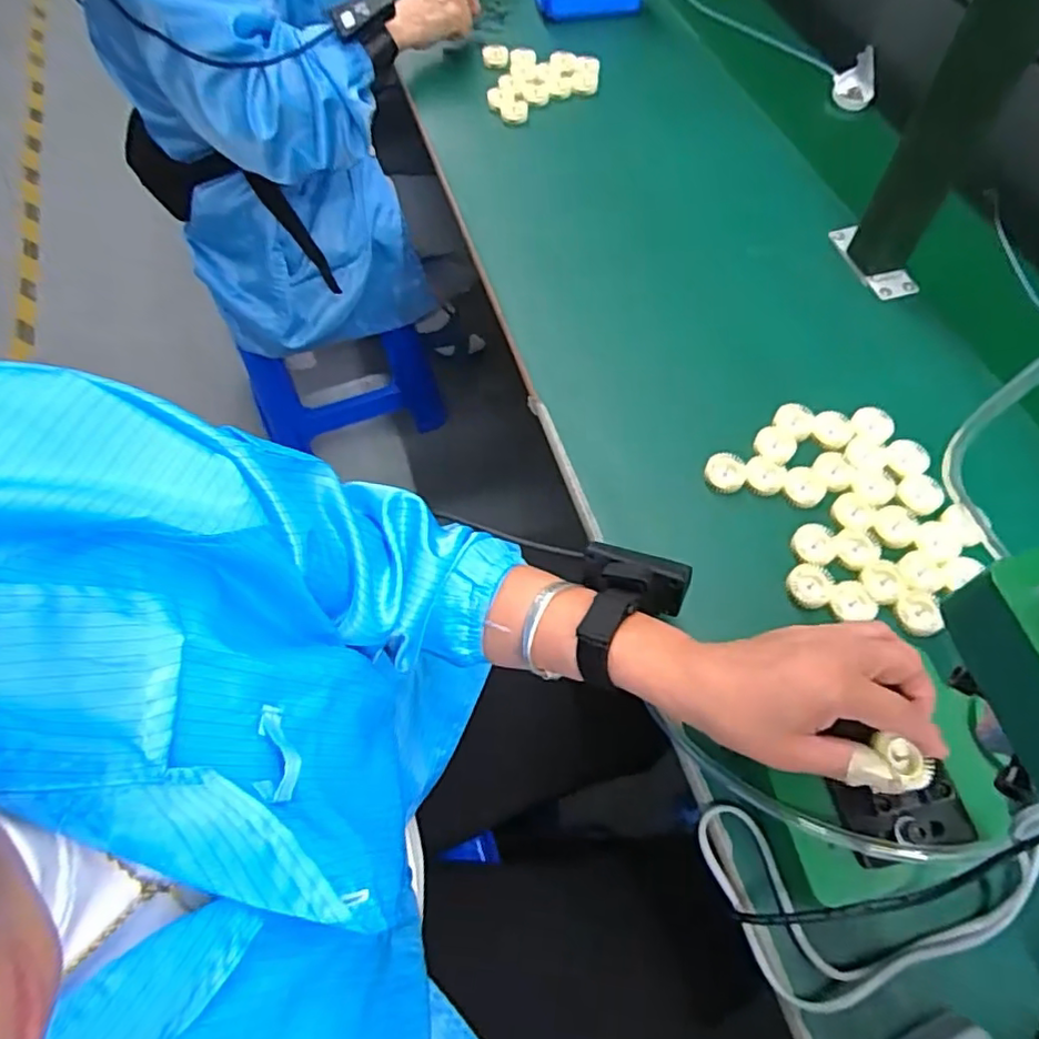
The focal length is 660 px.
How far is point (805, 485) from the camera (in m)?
0.516
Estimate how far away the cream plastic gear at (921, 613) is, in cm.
46.7
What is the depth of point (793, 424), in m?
0.540
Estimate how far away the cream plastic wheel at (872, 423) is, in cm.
54.1
